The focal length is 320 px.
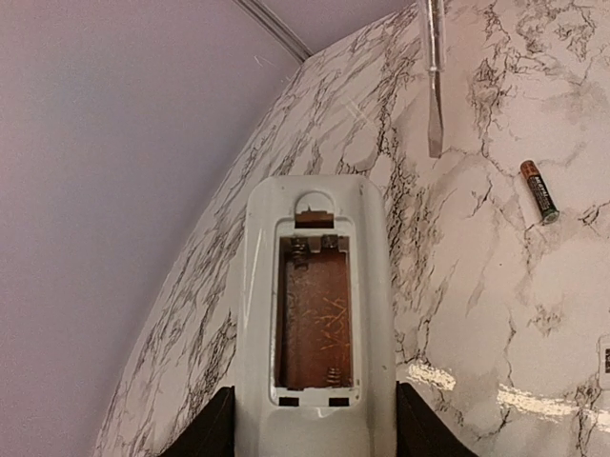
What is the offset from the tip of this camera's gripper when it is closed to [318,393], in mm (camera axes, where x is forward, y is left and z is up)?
(-14, -1, 11)

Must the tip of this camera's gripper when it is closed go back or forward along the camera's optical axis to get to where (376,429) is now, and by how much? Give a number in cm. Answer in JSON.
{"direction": "back", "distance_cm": 1.8}

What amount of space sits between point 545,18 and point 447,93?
0.145 meters

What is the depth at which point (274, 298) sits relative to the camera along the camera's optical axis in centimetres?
9.2

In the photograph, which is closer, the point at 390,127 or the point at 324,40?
the point at 390,127

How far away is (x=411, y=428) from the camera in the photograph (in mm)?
70

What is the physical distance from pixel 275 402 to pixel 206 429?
21 mm

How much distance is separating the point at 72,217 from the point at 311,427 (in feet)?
1.882

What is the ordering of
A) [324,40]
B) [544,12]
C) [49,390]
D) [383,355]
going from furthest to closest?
[324,40] → [49,390] → [544,12] → [383,355]

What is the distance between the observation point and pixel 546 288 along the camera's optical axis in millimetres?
127

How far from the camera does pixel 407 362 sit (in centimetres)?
16.2

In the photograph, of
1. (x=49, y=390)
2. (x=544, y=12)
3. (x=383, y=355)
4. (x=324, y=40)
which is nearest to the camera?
(x=383, y=355)

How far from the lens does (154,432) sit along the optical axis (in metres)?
0.300

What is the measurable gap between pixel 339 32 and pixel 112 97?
20.29 inches

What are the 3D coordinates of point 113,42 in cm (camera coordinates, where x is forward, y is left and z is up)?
(47.7, 39.1, 38.3)

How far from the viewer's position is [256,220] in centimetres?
10.5

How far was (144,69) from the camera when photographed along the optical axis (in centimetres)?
52.4

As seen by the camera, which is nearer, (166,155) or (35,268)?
(35,268)

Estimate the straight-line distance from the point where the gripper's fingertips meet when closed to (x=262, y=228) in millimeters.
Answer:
58

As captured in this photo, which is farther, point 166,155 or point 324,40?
point 324,40

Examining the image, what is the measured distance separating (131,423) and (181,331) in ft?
0.561

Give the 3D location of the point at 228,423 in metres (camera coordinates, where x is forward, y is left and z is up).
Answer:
(0.078, 0.023, -0.053)

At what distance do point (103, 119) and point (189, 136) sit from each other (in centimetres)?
17.8

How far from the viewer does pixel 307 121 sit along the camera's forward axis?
45.7cm

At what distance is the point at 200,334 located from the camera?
341 mm

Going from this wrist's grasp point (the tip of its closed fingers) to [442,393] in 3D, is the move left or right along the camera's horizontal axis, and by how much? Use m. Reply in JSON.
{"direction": "right", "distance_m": 0.064}

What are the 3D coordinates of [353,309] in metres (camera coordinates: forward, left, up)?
(0.089, -0.012, -0.021)
